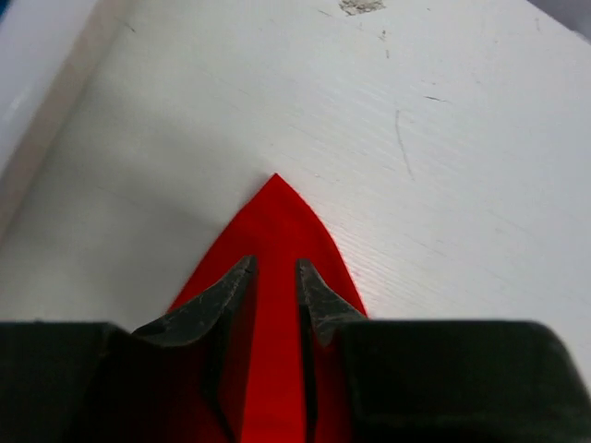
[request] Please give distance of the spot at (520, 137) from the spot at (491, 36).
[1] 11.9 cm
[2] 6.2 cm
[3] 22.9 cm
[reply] 2
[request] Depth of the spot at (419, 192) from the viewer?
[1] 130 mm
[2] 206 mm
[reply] 2
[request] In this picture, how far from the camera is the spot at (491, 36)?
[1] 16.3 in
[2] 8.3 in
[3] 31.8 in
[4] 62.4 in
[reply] 2
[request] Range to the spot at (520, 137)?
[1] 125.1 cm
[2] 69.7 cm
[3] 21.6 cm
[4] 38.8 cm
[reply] 3
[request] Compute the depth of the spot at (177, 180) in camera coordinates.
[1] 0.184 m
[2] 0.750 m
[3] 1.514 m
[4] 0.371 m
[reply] 1
